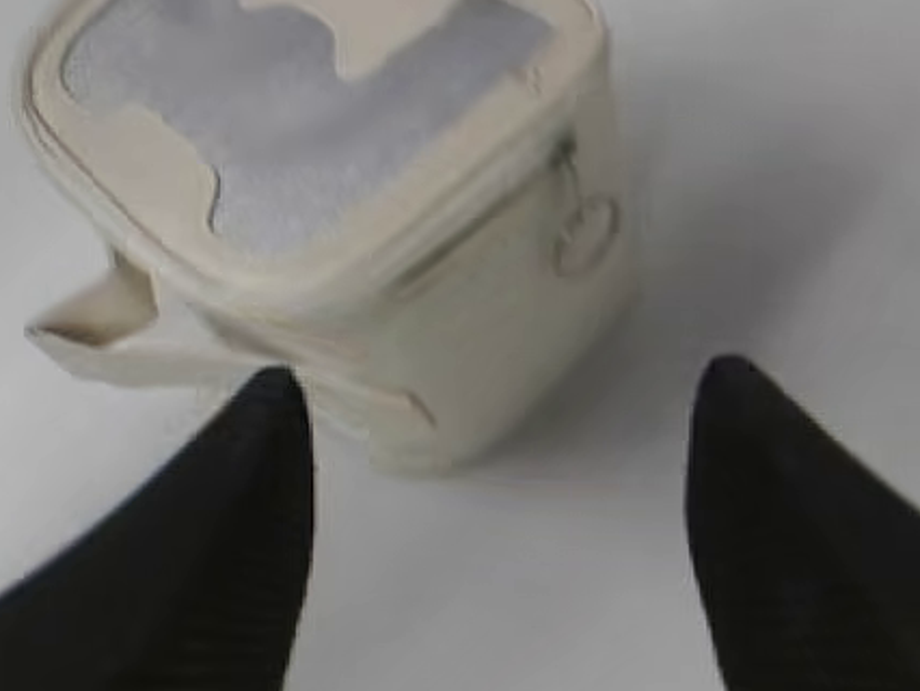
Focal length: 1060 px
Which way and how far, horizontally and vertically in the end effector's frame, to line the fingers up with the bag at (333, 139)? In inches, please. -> left by 1.7 in and down by 1.0 in
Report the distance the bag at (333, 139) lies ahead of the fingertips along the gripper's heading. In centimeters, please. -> 17.7 cm
